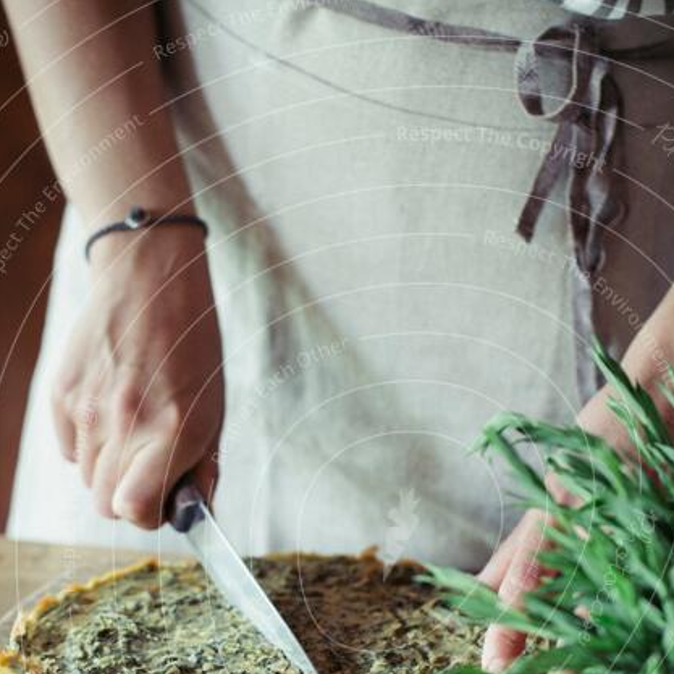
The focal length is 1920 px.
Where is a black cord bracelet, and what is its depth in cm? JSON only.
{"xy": [144, 223], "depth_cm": 112.1}
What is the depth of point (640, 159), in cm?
113.8
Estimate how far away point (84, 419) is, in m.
1.12
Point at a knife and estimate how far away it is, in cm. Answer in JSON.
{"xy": [233, 574], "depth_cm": 107.3}
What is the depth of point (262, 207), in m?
1.21
